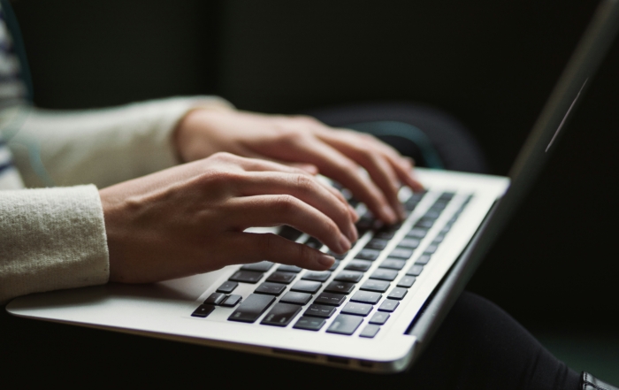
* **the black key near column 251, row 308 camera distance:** 51.5 cm
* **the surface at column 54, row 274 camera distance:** 53.0 cm
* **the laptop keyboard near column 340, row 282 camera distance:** 54.9 cm
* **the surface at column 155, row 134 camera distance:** 78.7 cm
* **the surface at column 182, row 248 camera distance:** 53.9 cm
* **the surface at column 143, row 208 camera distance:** 55.5 cm
